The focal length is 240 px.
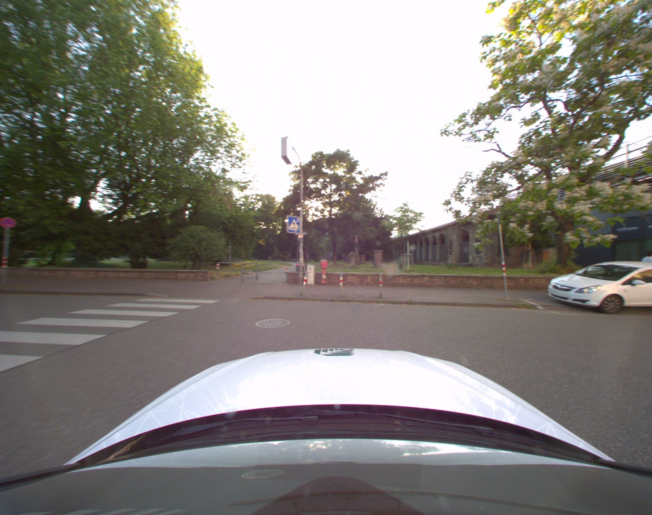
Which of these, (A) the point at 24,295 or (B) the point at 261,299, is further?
(A) the point at 24,295

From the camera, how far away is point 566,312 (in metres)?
7.51

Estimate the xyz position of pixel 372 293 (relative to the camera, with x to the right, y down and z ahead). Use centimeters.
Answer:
(177, 155, 1023)

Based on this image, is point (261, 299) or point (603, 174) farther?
point (603, 174)

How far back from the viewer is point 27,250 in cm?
1971

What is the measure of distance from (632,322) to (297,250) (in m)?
50.6

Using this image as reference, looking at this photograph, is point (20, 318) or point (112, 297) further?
point (112, 297)

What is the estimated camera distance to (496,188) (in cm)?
937

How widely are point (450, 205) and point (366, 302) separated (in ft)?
20.2

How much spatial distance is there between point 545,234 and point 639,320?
17.1 m

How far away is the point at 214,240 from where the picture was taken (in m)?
15.4

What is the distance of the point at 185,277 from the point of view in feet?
43.8

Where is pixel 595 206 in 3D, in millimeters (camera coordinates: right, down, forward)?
(8974, -1656, 8253)

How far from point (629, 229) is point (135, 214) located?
3711 centimetres

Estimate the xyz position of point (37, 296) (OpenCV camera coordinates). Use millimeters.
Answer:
(-12208, 1663, 10145)

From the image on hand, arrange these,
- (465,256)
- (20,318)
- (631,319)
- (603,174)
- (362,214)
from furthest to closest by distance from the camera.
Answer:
1. (465,256)
2. (362,214)
3. (603,174)
4. (631,319)
5. (20,318)

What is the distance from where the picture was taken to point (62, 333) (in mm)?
5040

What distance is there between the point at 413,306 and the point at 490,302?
2.86 metres

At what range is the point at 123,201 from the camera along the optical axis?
692 inches

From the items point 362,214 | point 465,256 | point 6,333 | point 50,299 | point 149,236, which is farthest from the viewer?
point 465,256

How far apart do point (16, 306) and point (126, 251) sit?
8665mm

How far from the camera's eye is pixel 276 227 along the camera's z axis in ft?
253

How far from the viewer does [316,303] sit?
330 inches
